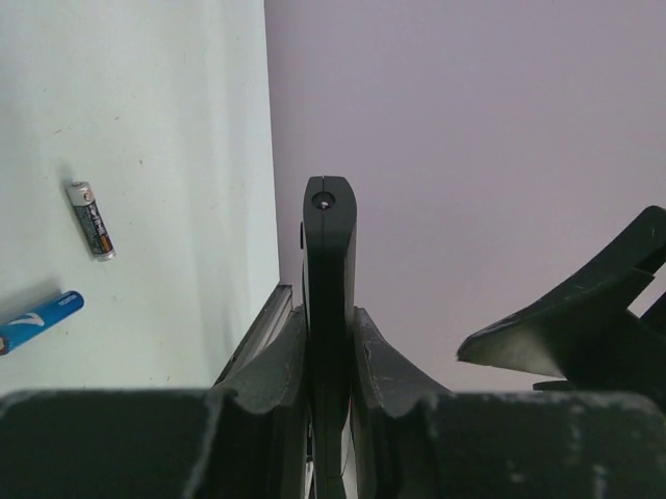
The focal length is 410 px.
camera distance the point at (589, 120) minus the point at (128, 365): 39 centimeters.
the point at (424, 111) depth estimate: 66 centimeters.
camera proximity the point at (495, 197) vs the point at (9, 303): The point at (9, 303).
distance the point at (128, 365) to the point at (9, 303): 10 centimeters.
